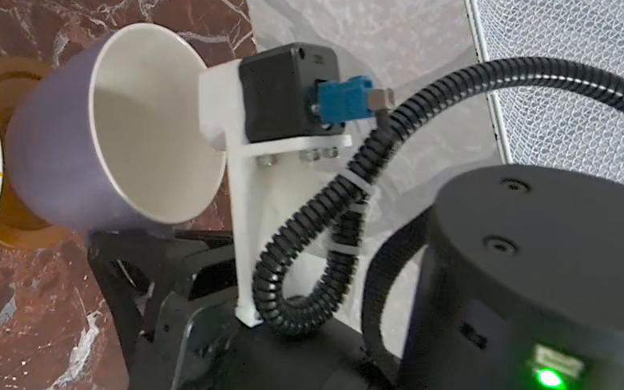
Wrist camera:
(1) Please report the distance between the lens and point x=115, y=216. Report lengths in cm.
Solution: around 22.8 centimetres
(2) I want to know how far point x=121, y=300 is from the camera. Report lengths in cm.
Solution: around 24.7 centimetres
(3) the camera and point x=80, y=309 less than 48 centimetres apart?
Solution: yes
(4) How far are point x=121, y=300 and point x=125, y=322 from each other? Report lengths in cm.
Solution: around 1.0 centimetres
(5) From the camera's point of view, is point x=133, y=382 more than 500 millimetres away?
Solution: no
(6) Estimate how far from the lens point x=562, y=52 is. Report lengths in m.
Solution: around 0.517 metres
